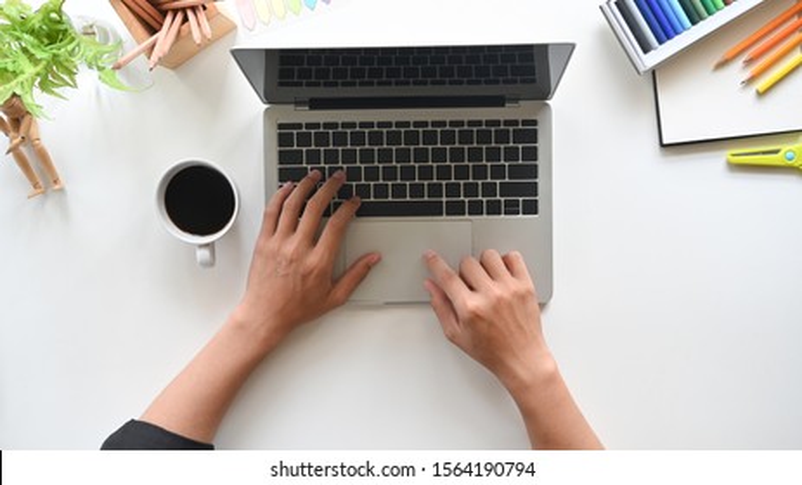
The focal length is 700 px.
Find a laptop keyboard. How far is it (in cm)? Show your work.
Position in the image: (420, 165)
Opposite edges: (278, 155), (537, 172)
Span in the image = sqrt((537 - 278)^2 + (172 - 155)^2) = 260 px
Real span: about 26.8 cm
Distance from the camera = focal length * real span / span in the image = 700 * 26.8 / 260 = 72.2 cm
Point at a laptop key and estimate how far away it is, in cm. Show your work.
Position in the image: (401, 208)
Opposite edges: (359, 208), (442, 208)
Span in the image = 442 - 359 = 83 px
Real span: about 8.6 cm
Distance from the camera = focal length * real span / span in the image = 700 * 8.6 / 83 = 72.5 cm
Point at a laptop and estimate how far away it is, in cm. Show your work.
Position in the image: (420, 151)
Opposite edges: (232, 54), (551, 196)
Span in the image = sqrt((551 - 232)^2 + (196 - 54)^2) = 349 px
Real span: about 35.9 cm
Distance from the camera = focal length * real span / span in the image = 700 * 35.9 / 349 = 72.0 cm
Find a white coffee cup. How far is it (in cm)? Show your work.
Position in the image: (198, 205)
Opposite edges: (186, 160), (212, 265)
Span in the image = sqrt((212 - 186)^2 + (265 - 160)^2) = 108 px
Real span: about 11.0 cm
Distance from the camera = focal length * real span / span in the image = 700 * 11.0 / 108 = 71.3 cm
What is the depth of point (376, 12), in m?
0.73
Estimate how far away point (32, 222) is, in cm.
75.2
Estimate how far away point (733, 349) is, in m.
0.74
